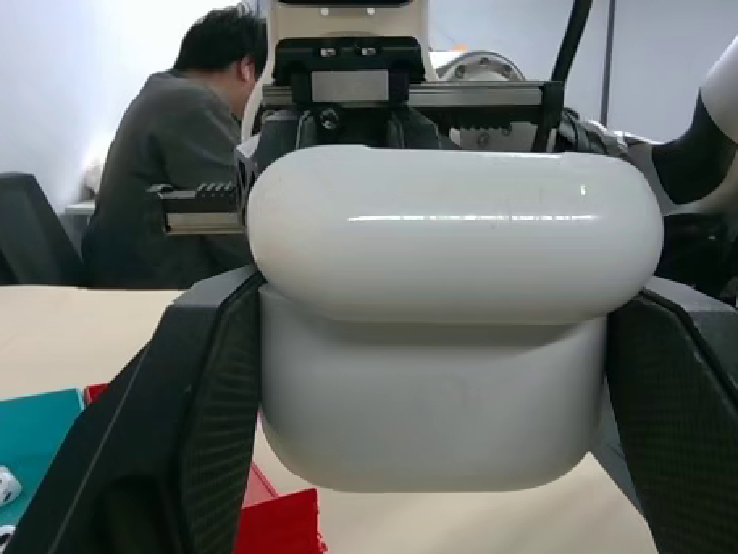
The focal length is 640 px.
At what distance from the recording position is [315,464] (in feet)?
0.298

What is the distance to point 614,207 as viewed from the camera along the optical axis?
3.07 inches

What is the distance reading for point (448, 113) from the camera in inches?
6.69

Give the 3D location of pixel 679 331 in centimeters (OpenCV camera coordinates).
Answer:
(3.6, 0.6, 7.4)

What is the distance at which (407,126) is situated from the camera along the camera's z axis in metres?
0.155

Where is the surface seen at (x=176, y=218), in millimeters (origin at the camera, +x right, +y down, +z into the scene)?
(-59, -18, 195)

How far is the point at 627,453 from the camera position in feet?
0.284

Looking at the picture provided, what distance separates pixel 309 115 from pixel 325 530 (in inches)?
8.62

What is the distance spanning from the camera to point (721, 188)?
31.1 centimetres

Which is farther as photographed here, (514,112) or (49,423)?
(49,423)

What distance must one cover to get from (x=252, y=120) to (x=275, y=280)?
0.379 ft

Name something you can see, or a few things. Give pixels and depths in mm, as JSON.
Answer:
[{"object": "red plastic tray", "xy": [280, 541], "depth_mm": 266}]

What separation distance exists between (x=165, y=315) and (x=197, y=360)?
0.034 feet

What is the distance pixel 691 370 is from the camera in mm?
70

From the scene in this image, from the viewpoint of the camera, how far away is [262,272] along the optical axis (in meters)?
0.082

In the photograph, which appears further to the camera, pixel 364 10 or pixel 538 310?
pixel 364 10

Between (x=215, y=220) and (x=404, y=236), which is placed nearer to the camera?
(x=404, y=236)

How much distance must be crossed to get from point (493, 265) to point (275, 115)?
10.5 centimetres
